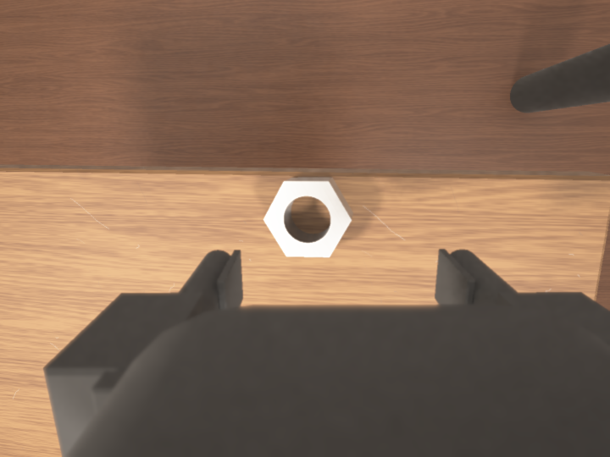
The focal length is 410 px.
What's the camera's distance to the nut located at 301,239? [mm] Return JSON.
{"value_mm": 212}
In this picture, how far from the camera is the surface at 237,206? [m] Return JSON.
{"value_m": 0.229}
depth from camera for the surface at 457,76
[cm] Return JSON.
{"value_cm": 102.2}
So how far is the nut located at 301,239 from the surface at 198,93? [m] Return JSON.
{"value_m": 1.041}
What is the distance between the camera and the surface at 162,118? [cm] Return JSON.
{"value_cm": 116.8}
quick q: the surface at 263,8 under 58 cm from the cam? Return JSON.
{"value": false}
